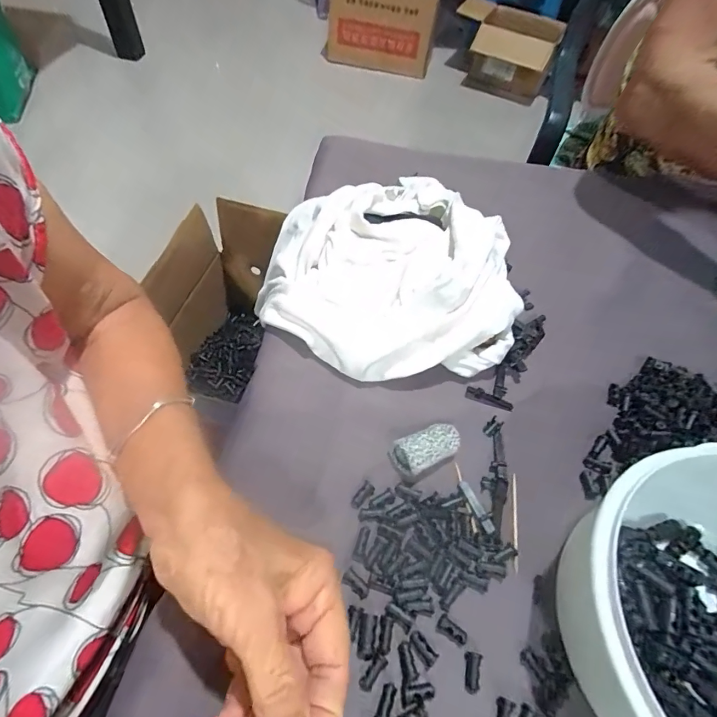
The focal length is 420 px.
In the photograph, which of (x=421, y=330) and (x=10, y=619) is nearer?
(x=10, y=619)

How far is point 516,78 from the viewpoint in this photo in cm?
152.5

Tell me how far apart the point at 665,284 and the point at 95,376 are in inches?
18.88

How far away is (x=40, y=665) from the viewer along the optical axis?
0.728ft

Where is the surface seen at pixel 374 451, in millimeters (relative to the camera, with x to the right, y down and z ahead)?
(11, 64, 291)

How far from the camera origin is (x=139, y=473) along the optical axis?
222mm

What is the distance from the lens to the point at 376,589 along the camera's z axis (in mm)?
244

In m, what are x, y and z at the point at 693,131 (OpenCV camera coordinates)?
(0.277, -0.187, 0.349)

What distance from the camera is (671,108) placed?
34.6 centimetres

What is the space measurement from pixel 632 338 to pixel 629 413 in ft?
0.292

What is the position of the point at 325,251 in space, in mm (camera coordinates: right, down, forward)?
(-28, -91, 357)

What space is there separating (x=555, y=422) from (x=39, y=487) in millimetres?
317

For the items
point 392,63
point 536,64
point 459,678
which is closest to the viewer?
point 459,678

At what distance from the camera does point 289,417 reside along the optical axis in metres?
0.302

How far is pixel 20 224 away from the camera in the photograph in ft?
0.660

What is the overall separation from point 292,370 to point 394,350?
0.266 ft

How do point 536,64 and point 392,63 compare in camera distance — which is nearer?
point 536,64

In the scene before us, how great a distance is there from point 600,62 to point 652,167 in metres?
0.250

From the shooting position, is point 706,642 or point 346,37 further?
point 346,37

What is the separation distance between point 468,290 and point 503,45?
1628mm

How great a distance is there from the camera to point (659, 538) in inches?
10.28

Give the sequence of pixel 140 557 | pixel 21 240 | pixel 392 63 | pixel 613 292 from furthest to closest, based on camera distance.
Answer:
pixel 392 63 > pixel 613 292 > pixel 140 557 > pixel 21 240

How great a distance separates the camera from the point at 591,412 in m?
0.315
